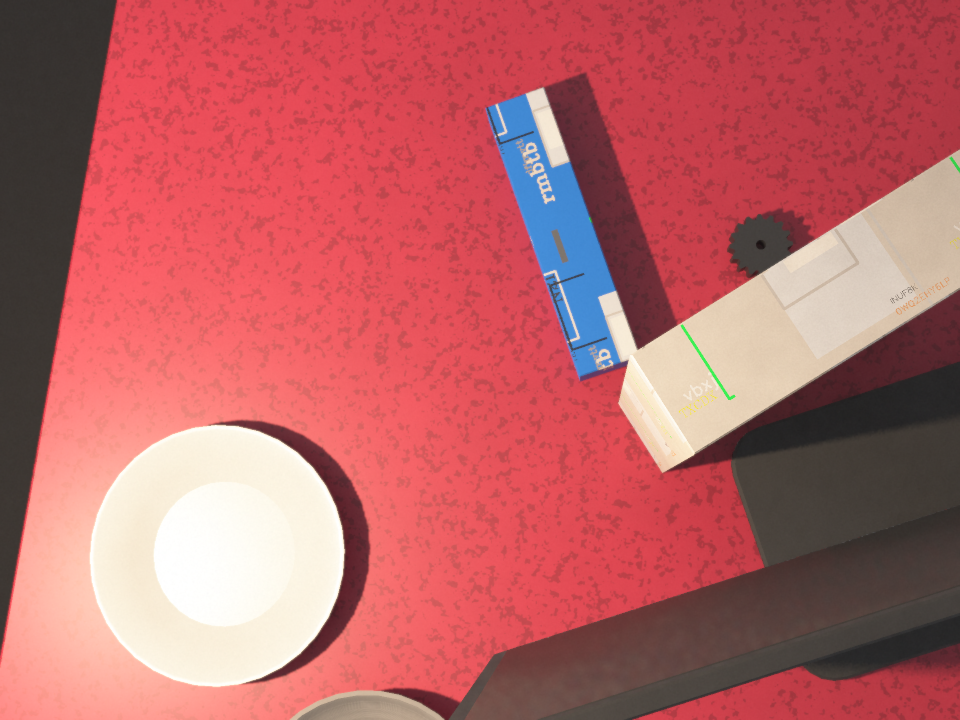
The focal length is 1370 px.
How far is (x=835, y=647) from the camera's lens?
0.45 metres

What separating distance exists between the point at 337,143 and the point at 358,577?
29.9cm

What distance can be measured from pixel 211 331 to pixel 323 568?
18.2 cm

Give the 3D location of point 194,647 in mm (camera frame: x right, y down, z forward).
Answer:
(-190, 191, 907)

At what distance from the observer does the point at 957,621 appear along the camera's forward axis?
871 millimetres

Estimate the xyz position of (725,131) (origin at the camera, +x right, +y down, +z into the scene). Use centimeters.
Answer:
(16.7, -15.5, 92.9)

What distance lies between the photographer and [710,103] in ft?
3.06

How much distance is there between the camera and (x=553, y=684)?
55.4cm

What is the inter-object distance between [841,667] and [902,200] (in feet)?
1.20

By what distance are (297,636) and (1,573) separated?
801 mm

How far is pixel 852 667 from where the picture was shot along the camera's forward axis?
2.865ft

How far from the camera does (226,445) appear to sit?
915 millimetres

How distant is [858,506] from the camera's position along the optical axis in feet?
2.90

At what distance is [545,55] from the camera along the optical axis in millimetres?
945
